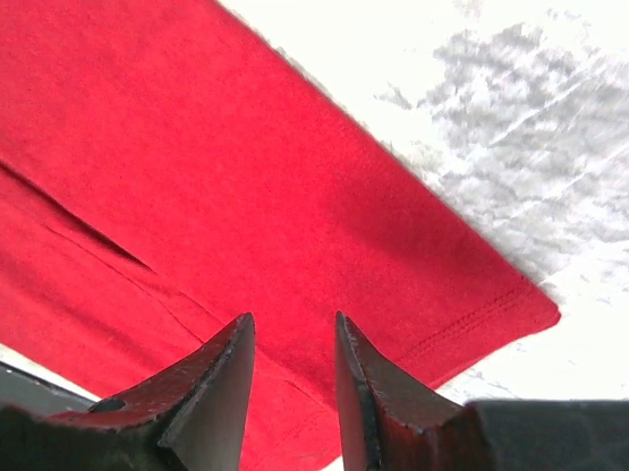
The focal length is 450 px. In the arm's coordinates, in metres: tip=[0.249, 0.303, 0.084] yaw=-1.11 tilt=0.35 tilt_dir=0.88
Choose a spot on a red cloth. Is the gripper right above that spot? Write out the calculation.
Red cloth: at (149, 181)
Going straight down, the gripper lands at: (319, 233)
Error right in the image ~ -0.078 m
Error up in the image ~ 0.022 m
Image right, in the arm's axes = (cos(yaw), sin(yaw)) = (cos(-1.11), sin(-1.11)) = (0.445, -0.896)
Image up, in the arm's axes = (-sin(yaw), cos(yaw)) = (0.896, 0.445)
Move = error right * image right + error up * image up = -0.078 * (0.445, -0.896) + 0.022 * (0.896, 0.445) = (-0.015, 0.080) m
Target = tip + move = (0.249, 0.303) + (-0.015, 0.080) = (0.234, 0.383) m
Length of the move = sqrt((-0.015)**2 + 0.080**2) = 0.081 m
Lined up (within 0.02 m)? 0.081 >= 0.02, so no
